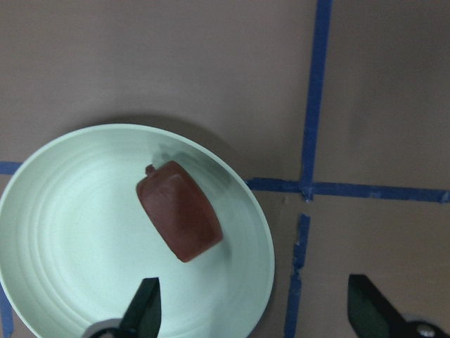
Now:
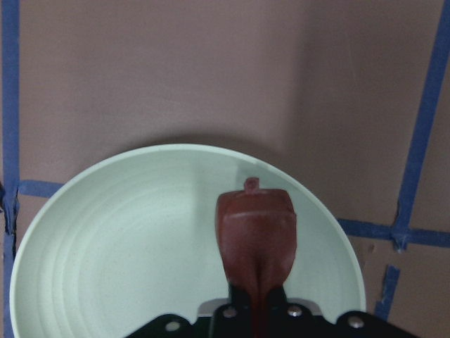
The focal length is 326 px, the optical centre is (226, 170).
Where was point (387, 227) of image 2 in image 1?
[294, 182]
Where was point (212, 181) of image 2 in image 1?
[146, 153]
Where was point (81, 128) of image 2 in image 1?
[37, 117]
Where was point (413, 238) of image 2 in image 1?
[318, 190]
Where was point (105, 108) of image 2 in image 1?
[55, 99]
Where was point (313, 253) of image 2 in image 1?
[233, 206]
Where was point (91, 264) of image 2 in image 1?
[58, 227]
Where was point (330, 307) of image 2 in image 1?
[250, 248]
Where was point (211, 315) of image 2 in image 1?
on the gripper
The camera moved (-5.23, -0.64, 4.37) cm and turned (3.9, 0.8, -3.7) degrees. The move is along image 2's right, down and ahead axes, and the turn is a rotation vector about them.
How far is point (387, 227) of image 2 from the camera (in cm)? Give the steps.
In image 1: (294, 182)
Lens distortion: small
With the camera's turn undone = (294, 182) rotated by (-3.9, -0.8, 3.7) degrees = (288, 208)
Disparity in x = 288 − 387 = -99 px
Pixels from centre = 288 − 226 = 62 px
Depth = (focal length × move right − pixels from centre × move ahead) ÷ disparity = (326 × (-5.23) − 62 × 4.37) ÷ (-99) = (-1704.98 − 270.94) ÷ (-99) = -1975.92 ÷ (-99) = 20.0 cm
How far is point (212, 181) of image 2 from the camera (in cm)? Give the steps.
In image 1: (146, 153)
Lens distortion: small
With the camera's turn undone = (146, 153) rotated by (-3.9, -0.8, 3.7) degrees = (142, 170)
Disparity in x = 142 − 212 = -70 px
Pixels from centre = 142 − 226 = -84 px
Depth = (focal length × move right − pixels from centre × move ahead) ÷ disparity = (326 × (-5.23) − (-84) × 4.37) ÷ (-70) = (-1704.98 − (-367.08)) ÷ (-70) = -1337.9 ÷ (-70) = 19.1 cm
